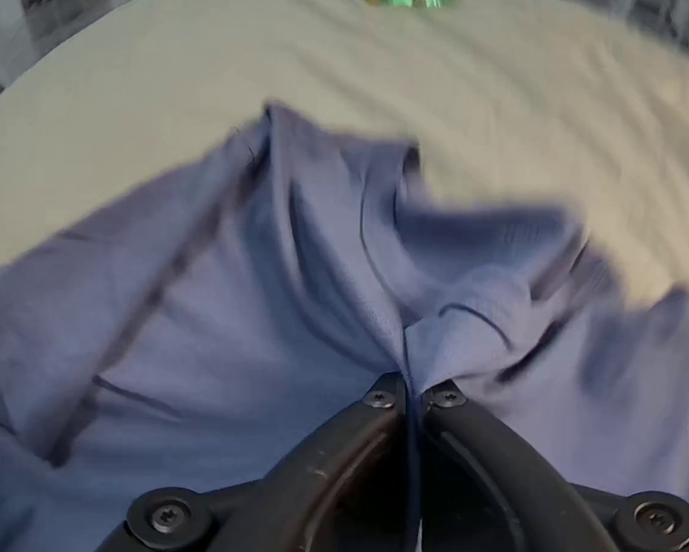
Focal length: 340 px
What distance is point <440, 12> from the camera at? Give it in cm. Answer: 35.2
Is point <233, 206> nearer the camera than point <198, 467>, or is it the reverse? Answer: point <198, 467>
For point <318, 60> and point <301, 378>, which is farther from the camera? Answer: point <318, 60>
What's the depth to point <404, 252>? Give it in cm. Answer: 15.5
